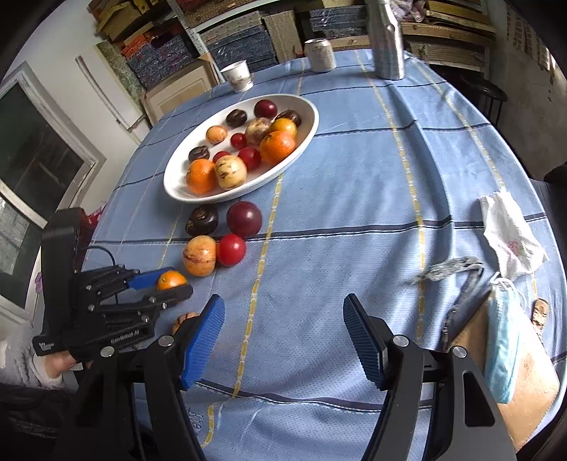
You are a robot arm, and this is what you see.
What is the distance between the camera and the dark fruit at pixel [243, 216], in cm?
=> Approximately 21.6 centimeters.
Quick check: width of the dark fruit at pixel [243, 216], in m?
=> Somewhere near 0.036 meters.
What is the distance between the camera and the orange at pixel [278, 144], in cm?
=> Around 23.4 centimeters.
